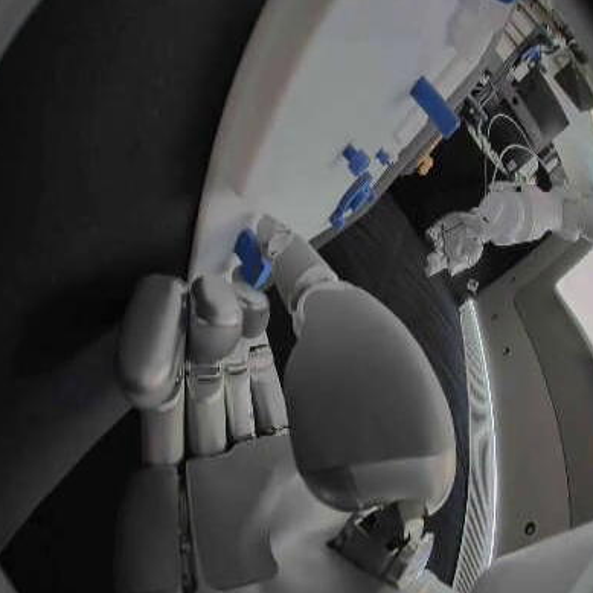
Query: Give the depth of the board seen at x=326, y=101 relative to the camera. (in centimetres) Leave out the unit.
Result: 6.4
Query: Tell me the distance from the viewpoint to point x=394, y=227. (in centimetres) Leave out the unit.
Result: 196.2
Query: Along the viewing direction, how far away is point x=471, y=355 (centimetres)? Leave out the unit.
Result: 182.7
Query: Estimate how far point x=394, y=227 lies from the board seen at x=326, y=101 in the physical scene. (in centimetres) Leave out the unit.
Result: 220.7
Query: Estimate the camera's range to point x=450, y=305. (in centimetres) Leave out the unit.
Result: 219.3
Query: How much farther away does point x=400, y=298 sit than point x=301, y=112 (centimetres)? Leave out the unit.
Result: 124.4
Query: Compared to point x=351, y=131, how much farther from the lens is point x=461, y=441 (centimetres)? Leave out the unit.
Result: 91.5
